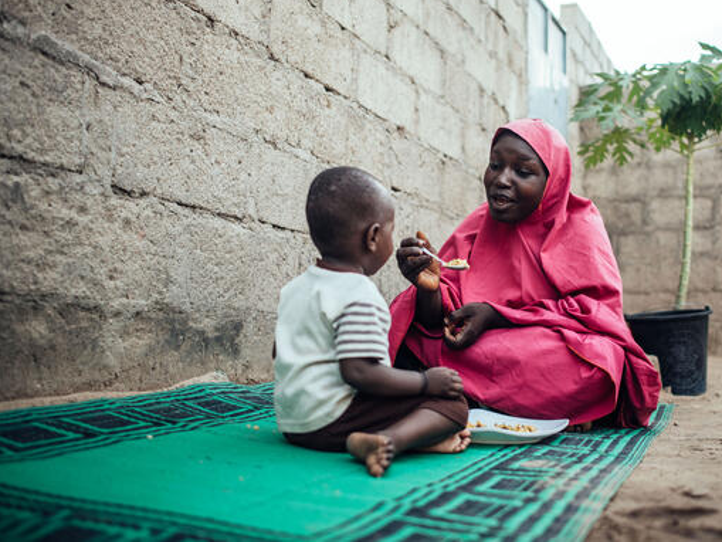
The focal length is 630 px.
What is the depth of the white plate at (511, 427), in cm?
212.9
